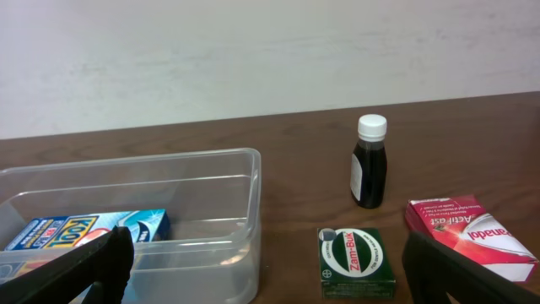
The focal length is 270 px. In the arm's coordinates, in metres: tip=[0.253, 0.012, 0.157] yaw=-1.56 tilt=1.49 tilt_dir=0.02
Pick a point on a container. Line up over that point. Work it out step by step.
Container: pixel (194, 268)
Where the gripper would land: below the image
Gap right in the image: about -0.069 m
Gap up in the image: about 0.069 m
Image right, in the arm's axes = (cos(yaw), sin(yaw)) = (cos(-1.56), sin(-1.56)) = (0.011, -1.000)
Image up, in the arm's axes = (-sin(yaw), cos(yaw)) = (1.000, 0.011)
Move = gap right * image right + gap up * image up = -0.069 * (0.011, -1.000) + 0.069 * (1.000, 0.011) = (0.068, 0.070) m
Goal = tip + move = (0.253, 0.012) + (0.068, 0.070) = (0.321, 0.082) m
Length of the move = sqrt(0.068^2 + 0.070^2) = 0.098 m
Lined up before moving (within 0.02 m)? 0.098 >= 0.02, so no
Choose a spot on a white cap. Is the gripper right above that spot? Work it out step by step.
White cap: pixel (372, 122)
Where the gripper would land: below the image
Gap right in the image: about 0.103 m
Gap up in the image: about 0.202 m
Image right, in the arm's axes = (cos(yaw), sin(yaw)) = (cos(-1.56), sin(-1.56)) = (0.011, -1.000)
Image up, in the arm's axes = (-sin(yaw), cos(yaw)) = (1.000, 0.011)
Move = gap right * image right + gap up * image up = 0.103 * (0.011, -1.000) + 0.202 * (1.000, 0.011) = (0.203, -0.101) m
Goal = tip + move = (0.253, 0.012) + (0.203, -0.101) = (0.456, -0.089) m
Length of the move = sqrt(0.203^2 + (-0.101)^2) = 0.227 m
Lined up (within 0.02 m)? 0.227 >= 0.02, so no
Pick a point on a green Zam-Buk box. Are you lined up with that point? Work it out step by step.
Green Zam-Buk box: pixel (357, 275)
Where the gripper would land: below the image
Gap right in the image: about 0.056 m
Gap up in the image: about 0.089 m
Image right, in the arm's axes = (cos(yaw), sin(yaw)) = (cos(-1.56), sin(-1.56)) = (0.011, -1.000)
Image up, in the arm's axes = (-sin(yaw), cos(yaw)) = (1.000, 0.011)
Move = gap right * image right + gap up * image up = 0.056 * (0.011, -1.000) + 0.089 * (1.000, 0.011) = (0.090, -0.055) m
Goal = tip + move = (0.253, 0.012) + (0.090, -0.055) = (0.343, -0.043) m
Length of the move = sqrt(0.090^2 + (-0.055)^2) = 0.105 m
Lined up (within 0.02 m)? 0.105 >= 0.02, so no
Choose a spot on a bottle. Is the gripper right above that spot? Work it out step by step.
Bottle: pixel (368, 168)
Where the gripper would land: below the image
Gap right in the image: about 0.098 m
Gap up in the image: about 0.196 m
Image right, in the arm's axes = (cos(yaw), sin(yaw)) = (cos(-1.56), sin(-1.56)) = (0.011, -1.000)
Image up, in the arm's axes = (-sin(yaw), cos(yaw)) = (1.000, 0.011)
Move = gap right * image right + gap up * image up = 0.098 * (0.011, -1.000) + 0.196 * (1.000, 0.011) = (0.197, -0.096) m
Goal = tip + move = (0.253, 0.012) + (0.197, -0.096) = (0.450, -0.084) m
Length of the move = sqrt(0.197^2 + (-0.096)^2) = 0.219 m
Lined up (within 0.02 m)? 0.219 >= 0.02, so no
